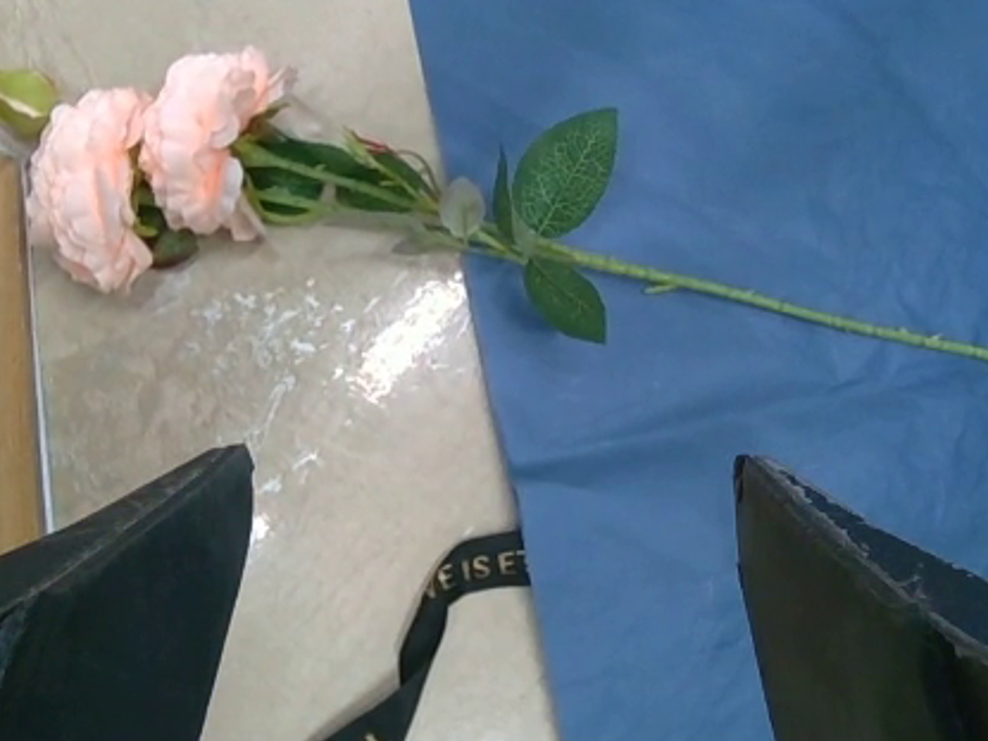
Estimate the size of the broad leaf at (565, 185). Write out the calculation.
Actual size ≈ 4.0 cm
Edge pixels: (565, 122), (565, 232)
Apparent size = 232 - 122 = 110 px
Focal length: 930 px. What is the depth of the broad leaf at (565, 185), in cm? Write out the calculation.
Depth = focal length × actual size / apparent size = 930 × 4.0 / 110 = 33.8 cm
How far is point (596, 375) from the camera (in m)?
0.42
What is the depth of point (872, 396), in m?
0.44
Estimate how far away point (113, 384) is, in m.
0.38
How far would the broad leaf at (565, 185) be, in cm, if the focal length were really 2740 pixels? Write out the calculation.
Depth = focal length × actual size / apparent size = 2740 × 4.0 / 110 = 99.6 cm
